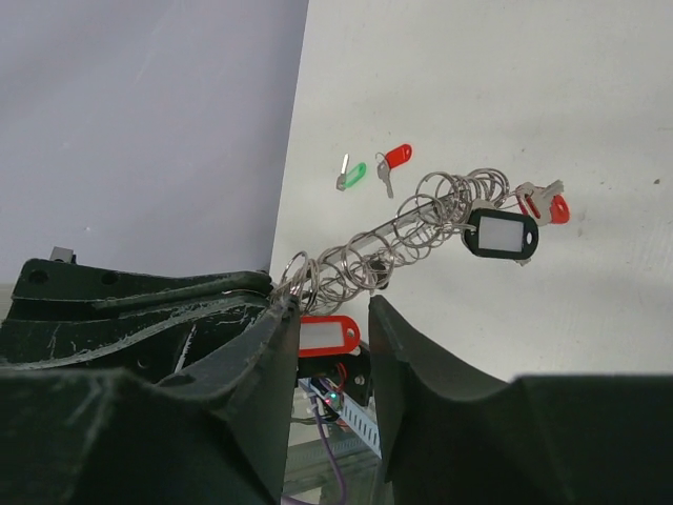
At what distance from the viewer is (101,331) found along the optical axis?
0.180 meters

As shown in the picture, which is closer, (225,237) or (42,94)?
(42,94)

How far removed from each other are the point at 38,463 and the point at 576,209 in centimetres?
36.8

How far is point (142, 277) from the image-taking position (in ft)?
0.625

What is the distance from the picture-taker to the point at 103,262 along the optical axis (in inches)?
27.36

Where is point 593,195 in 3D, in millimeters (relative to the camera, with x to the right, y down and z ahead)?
(199, -47, 315)

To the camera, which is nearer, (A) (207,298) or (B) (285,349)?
(B) (285,349)

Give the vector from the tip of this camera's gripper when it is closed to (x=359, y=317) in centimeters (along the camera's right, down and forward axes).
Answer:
(3.0, 6.6, 40.5)

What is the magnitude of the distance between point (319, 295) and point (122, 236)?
0.648 metres

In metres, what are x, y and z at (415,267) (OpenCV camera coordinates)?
(0.090, 0.014, 0.472)

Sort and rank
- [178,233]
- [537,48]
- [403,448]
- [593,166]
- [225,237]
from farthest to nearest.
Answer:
[225,237], [178,233], [537,48], [593,166], [403,448]

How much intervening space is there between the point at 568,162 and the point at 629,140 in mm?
44

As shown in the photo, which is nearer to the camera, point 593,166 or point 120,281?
point 120,281

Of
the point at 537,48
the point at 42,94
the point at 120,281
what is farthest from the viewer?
the point at 42,94

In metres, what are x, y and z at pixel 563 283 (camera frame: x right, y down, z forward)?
(0.184, 0.023, 0.332)

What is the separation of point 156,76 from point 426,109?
0.471 m

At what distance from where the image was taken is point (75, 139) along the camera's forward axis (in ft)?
2.083

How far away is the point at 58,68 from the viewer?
23.81 inches

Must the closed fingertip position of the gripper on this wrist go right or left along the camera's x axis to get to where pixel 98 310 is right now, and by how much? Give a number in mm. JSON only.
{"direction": "left", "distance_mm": 110}

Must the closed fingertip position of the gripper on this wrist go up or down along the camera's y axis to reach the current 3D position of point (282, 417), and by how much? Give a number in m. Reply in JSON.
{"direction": "down", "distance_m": 0.021}

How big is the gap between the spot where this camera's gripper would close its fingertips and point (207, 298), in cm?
5.8

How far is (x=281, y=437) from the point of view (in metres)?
0.096

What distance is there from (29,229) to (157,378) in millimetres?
597

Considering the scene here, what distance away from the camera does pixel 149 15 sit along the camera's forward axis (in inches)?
25.60

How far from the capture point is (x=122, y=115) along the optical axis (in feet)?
2.171

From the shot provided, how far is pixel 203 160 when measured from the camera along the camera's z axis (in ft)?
2.446

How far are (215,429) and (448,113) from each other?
17.78 inches
